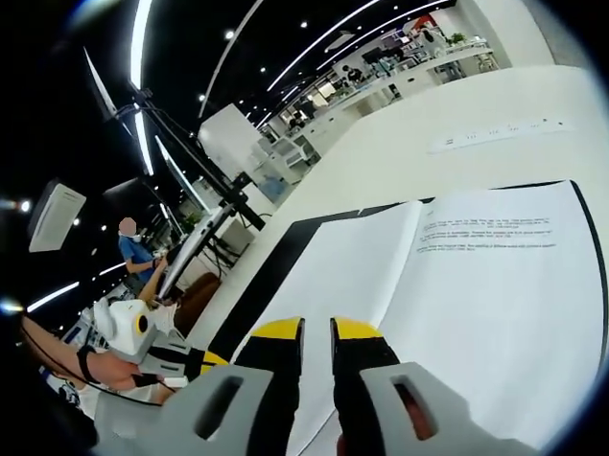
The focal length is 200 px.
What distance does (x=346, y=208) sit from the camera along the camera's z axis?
32.9 centimetres

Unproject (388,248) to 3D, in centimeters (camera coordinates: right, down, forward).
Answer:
(8.5, 2.1, 19.2)

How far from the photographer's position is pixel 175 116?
9.857ft

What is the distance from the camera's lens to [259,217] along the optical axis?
0.649 meters

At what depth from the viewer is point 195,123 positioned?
372.1 cm

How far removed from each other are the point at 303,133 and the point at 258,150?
1.188 metres

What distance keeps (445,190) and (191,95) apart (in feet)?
14.053

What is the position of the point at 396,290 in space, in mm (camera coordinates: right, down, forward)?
(76, 52, 150)

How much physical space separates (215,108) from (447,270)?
536.0cm

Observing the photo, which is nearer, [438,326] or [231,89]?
[438,326]

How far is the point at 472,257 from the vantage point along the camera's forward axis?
4.54 inches

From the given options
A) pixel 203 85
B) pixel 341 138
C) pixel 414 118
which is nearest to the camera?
pixel 414 118

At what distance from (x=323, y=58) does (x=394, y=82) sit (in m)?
4.375

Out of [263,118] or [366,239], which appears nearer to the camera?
[366,239]

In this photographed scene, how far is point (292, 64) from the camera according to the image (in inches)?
161.98

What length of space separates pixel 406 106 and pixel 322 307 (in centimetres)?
71.5

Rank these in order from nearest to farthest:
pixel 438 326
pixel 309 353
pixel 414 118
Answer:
1. pixel 438 326
2. pixel 309 353
3. pixel 414 118

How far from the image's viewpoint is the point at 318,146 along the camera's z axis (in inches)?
106.16

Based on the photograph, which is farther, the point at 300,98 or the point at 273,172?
the point at 300,98

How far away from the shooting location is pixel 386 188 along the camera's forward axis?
28.9cm

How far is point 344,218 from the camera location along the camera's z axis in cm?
30.8

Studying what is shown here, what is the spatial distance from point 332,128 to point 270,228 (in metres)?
2.256

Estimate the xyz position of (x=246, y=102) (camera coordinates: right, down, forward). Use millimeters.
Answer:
(-1617, -3478, 4667)
